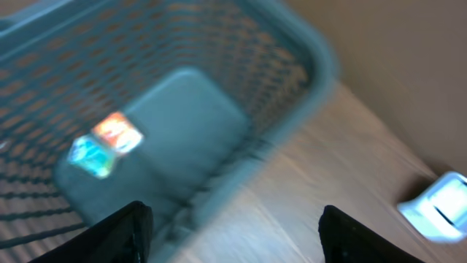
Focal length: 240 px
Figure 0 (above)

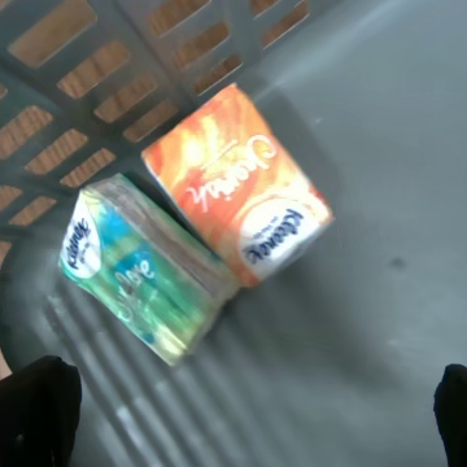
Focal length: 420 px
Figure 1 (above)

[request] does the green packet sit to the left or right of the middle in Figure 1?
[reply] left
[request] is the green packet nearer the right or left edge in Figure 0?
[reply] left
